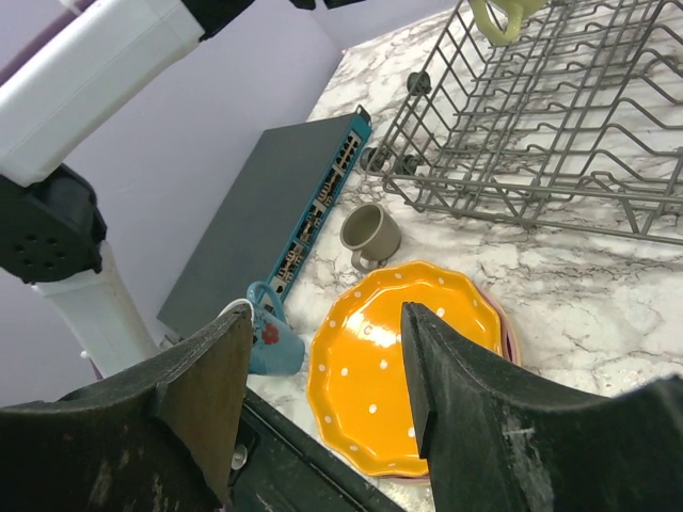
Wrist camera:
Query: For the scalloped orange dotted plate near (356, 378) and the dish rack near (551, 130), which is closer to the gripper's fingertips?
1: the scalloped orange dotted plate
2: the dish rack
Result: 1
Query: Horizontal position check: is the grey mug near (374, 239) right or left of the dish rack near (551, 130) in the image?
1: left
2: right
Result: 1
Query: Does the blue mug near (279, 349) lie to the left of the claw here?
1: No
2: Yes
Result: 2
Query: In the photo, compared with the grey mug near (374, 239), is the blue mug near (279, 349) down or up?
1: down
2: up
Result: 1
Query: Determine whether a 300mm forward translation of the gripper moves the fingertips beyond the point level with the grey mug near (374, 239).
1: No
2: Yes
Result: 2
